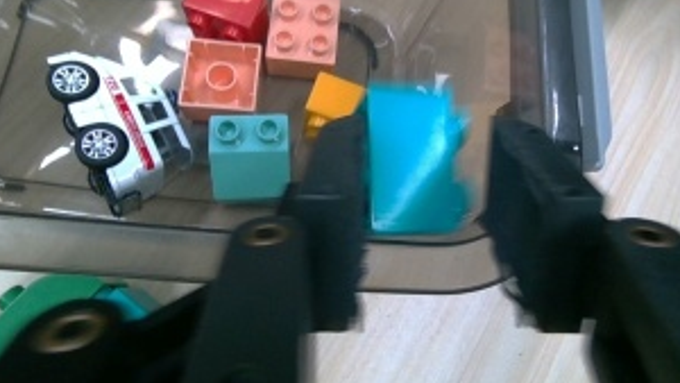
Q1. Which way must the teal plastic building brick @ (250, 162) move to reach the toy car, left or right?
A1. Left.

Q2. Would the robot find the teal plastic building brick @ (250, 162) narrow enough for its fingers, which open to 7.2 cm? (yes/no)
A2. Yes.

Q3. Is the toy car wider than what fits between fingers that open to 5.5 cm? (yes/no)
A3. No.

